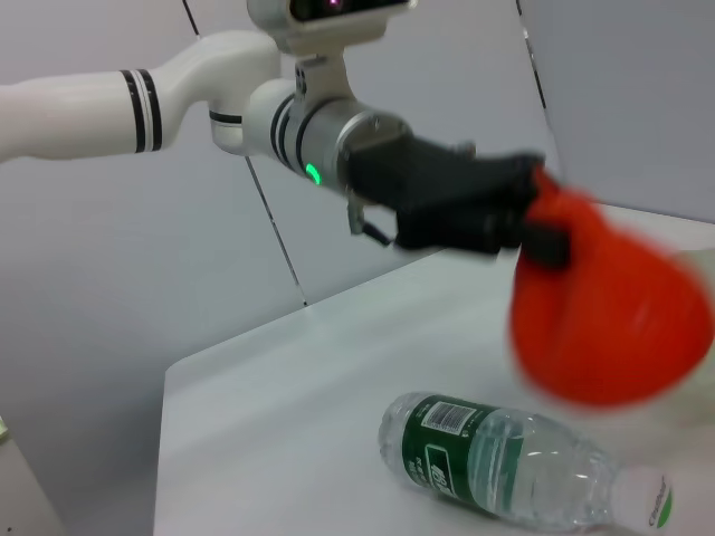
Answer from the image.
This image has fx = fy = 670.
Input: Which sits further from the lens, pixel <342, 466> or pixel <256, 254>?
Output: Pixel <256, 254>, it's more distant.
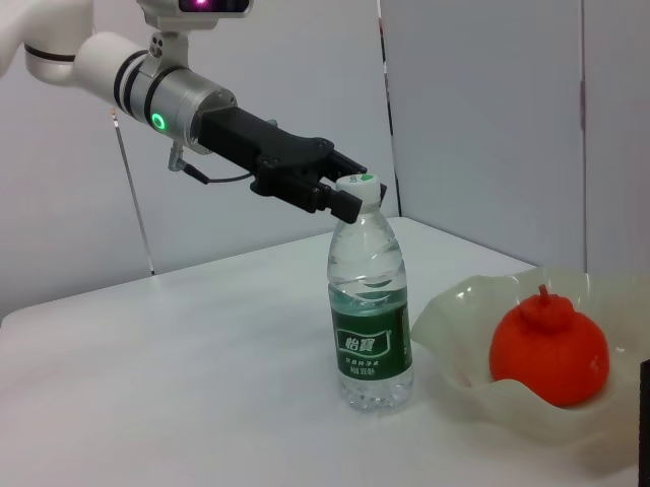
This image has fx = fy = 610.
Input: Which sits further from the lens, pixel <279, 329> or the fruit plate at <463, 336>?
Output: Pixel <279, 329>, it's more distant.
